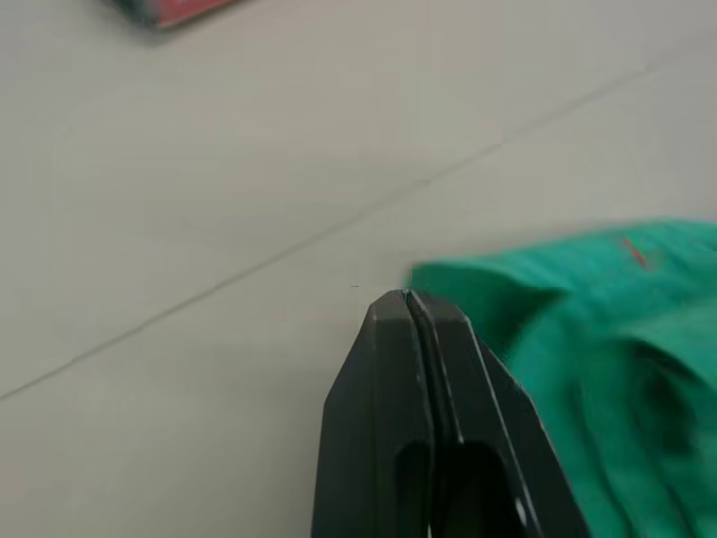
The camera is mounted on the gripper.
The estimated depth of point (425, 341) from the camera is 7 cm.
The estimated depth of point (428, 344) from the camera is 7 cm.
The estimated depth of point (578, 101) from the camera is 19 cm.
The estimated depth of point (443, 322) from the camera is 7 cm.
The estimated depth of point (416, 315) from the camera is 8 cm.
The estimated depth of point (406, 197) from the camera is 17 cm.
